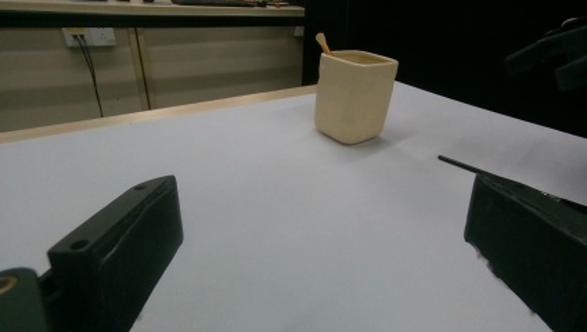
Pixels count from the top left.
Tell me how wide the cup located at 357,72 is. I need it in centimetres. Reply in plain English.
To grasp the cup located at 357,72, the gripper must open about 9.7 cm.
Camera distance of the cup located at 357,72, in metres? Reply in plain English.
The cup located at 357,72 sits 0.361 m from the camera.
